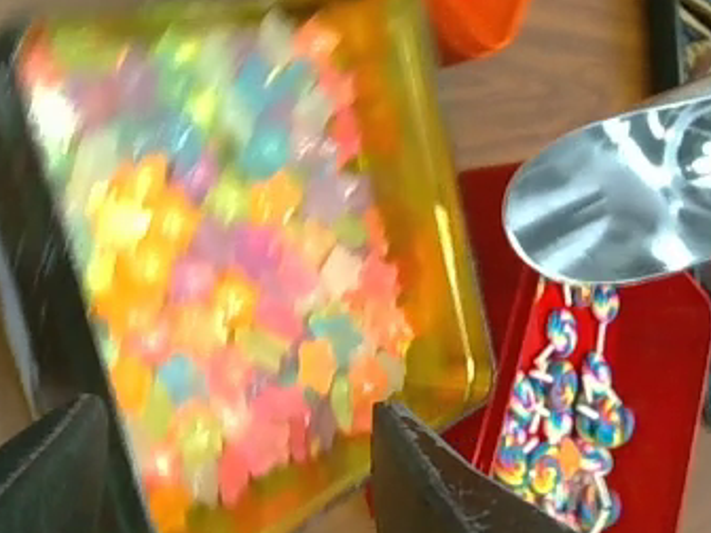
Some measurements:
For point (369, 123) and point (142, 261), which is farther from the camera?
Point (369, 123)
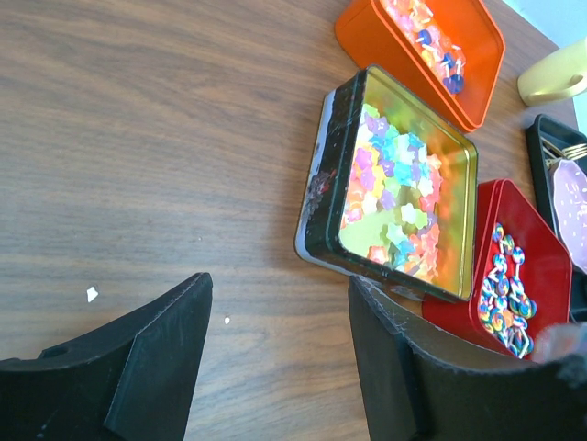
For point (498, 296) and point (244, 117), which is farther from the camera?
Point (498, 296)
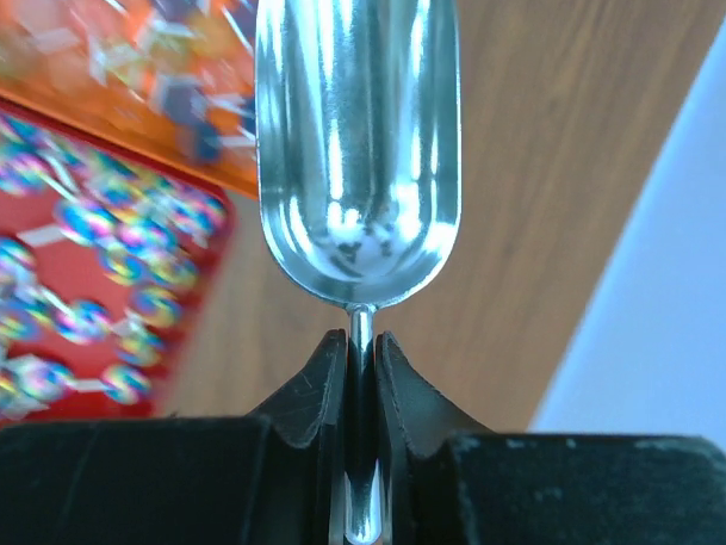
For point (644, 53) and point (618, 264), which is farther from the camera?
Point (618, 264)
